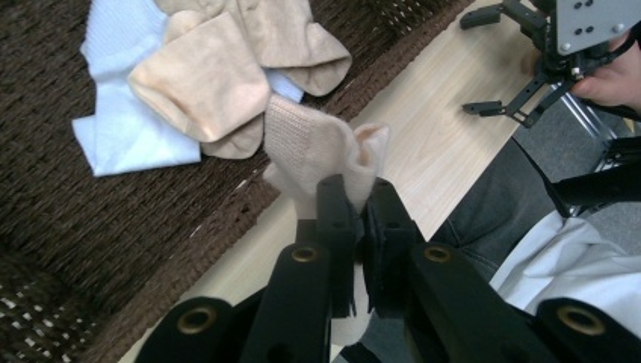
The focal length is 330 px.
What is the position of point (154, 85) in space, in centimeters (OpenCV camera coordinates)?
(-12.7, -7.4, 25.2)

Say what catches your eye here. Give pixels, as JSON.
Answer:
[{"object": "beige sock", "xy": [325, 155]}]

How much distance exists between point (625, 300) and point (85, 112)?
2.029 ft

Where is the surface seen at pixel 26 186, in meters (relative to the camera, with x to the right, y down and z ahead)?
(-0.231, 0.005, 0.256)

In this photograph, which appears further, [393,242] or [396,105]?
[396,105]

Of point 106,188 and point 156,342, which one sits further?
point 106,188

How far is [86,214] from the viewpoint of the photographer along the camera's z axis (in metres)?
0.267

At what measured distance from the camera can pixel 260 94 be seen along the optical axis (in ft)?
0.914

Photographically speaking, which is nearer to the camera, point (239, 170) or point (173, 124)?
point (173, 124)

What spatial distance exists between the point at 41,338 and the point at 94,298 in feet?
0.218

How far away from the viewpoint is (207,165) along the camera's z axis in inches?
11.51

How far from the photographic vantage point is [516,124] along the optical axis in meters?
0.394

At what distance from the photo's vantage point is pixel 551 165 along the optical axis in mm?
1259

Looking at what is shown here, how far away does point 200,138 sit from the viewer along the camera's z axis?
26.5cm

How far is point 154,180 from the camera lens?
0.924 ft

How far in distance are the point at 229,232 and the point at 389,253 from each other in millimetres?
142

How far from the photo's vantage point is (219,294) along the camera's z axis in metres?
0.299

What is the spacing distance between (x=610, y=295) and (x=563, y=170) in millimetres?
1076
